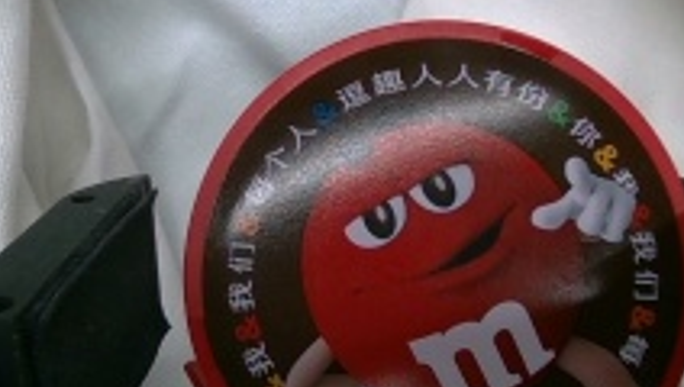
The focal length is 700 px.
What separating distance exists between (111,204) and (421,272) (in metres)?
0.042

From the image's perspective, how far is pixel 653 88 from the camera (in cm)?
15.7

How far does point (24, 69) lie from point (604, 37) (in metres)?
0.122

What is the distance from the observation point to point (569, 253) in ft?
0.250

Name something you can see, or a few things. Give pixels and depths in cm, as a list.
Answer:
- round red tin (437, 282): 7.6 cm

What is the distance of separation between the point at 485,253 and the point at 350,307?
0.016 metres

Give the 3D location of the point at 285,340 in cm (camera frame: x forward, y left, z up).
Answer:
(7.6, 0.6, -1.6)

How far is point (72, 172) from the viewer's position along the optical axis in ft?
0.492

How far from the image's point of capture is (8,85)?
12.9 cm

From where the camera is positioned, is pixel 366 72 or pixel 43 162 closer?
pixel 366 72

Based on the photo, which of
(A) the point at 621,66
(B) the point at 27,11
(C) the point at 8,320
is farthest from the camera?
(A) the point at 621,66

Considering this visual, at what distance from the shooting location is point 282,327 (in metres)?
0.076

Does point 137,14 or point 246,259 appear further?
point 137,14

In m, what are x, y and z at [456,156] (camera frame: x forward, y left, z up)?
(0.077, -0.013, 0.004)

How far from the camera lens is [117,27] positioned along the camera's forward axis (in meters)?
0.167

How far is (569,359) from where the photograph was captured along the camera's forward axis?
76 millimetres

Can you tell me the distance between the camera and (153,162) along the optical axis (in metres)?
0.166
